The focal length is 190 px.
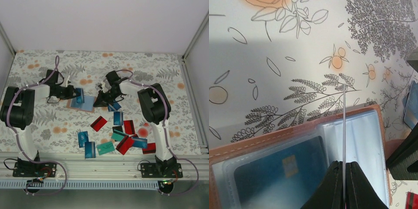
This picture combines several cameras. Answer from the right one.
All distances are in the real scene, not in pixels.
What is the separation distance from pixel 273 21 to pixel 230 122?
2.61 inches

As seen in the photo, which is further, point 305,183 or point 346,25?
point 346,25

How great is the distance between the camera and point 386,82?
7.69 inches

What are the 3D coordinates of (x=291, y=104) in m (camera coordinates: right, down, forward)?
(-0.014, 0.000, 0.126)

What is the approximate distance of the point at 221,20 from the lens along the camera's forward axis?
105 millimetres

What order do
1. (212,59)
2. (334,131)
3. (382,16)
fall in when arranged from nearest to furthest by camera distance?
(212,59) < (334,131) < (382,16)

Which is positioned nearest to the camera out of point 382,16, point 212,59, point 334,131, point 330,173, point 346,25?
point 330,173

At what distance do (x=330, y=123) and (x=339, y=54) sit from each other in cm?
6.0

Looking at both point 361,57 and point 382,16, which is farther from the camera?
point 382,16

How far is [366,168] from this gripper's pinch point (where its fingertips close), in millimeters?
72

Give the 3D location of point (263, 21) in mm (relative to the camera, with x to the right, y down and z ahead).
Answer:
(-30, -50, 118)

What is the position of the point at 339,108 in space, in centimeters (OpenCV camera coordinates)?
(2.1, 0.3, 15.1)

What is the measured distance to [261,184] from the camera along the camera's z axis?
0.10 metres

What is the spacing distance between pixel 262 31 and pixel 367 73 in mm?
101

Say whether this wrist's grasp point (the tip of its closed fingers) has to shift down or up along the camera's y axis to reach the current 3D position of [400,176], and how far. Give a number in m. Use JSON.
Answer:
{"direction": "down", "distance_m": 0.033}

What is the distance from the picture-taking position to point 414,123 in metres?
0.23

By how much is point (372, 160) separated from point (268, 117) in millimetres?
98

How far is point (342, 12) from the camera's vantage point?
16.0cm

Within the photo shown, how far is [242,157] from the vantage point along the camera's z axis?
0.10 m

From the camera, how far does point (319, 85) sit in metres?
0.14

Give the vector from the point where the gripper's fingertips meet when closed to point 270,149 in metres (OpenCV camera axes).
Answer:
(-0.039, -0.010, 0.012)

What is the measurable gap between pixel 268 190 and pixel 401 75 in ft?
0.63

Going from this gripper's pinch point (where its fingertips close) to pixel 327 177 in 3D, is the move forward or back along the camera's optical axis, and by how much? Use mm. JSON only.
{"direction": "back", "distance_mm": 20}

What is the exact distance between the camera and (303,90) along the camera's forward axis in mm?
132

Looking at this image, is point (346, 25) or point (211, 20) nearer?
point (211, 20)

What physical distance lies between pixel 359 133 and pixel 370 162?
0.092 feet

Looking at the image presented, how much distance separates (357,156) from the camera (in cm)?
15.1
